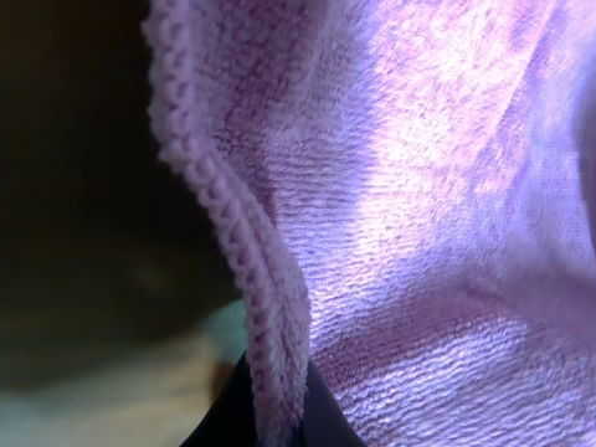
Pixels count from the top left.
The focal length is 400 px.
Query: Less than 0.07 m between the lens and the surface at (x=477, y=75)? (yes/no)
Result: No.
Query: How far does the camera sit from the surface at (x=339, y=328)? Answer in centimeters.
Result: 11.0
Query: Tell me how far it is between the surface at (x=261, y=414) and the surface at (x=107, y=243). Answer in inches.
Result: 1.5
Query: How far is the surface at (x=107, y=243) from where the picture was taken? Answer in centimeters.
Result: 6.8
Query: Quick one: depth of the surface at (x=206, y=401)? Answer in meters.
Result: 0.107
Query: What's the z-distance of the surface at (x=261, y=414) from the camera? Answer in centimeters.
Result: 6.6
